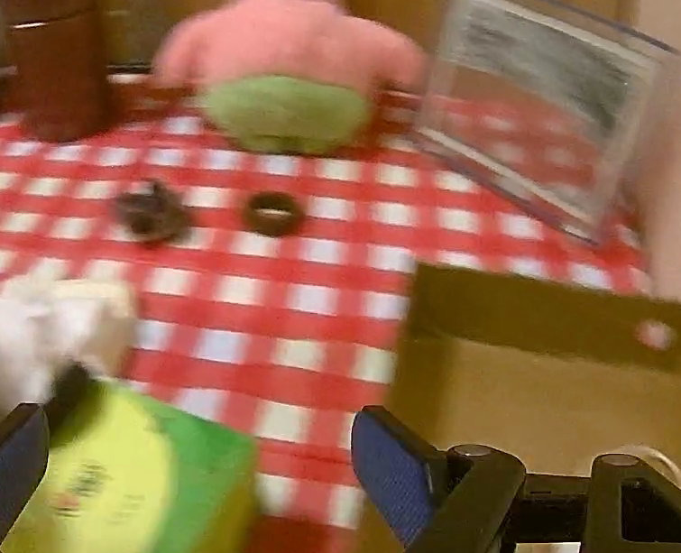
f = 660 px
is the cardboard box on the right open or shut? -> It's open.
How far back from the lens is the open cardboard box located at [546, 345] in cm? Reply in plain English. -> Depth: 45.1 centimeters.
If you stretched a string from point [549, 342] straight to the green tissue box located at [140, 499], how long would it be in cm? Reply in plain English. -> Looks like 29.2 centimeters.
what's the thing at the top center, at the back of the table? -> It's a pink and green plush toy.
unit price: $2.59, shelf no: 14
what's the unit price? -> The unit price is $2.59.
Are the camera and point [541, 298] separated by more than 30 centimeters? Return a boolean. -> true
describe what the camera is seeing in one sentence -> A gripper is over a table with a red-and-white checked cloth, with a green and yellow box, an open cardboard box, a pink and green plush toy, a clear frame and a few small items on it.
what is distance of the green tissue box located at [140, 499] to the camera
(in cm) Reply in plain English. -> The camera is 27.7 centimeters from the green tissue box located at [140, 499].
